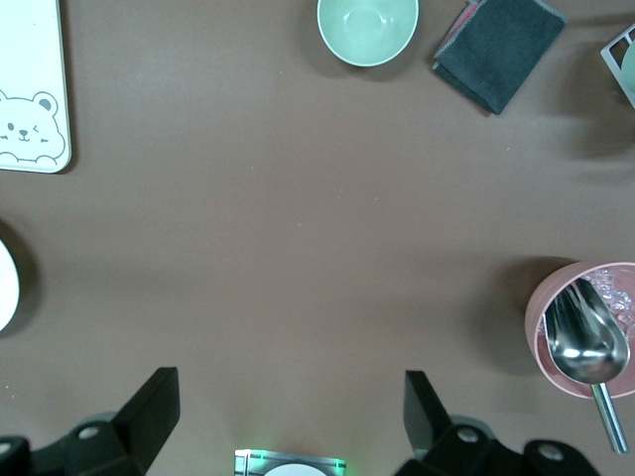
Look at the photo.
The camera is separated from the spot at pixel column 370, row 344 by 61 centimetres.
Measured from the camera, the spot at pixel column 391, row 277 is 58 centimetres away.
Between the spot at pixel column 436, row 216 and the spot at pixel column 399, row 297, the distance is 13 centimetres.
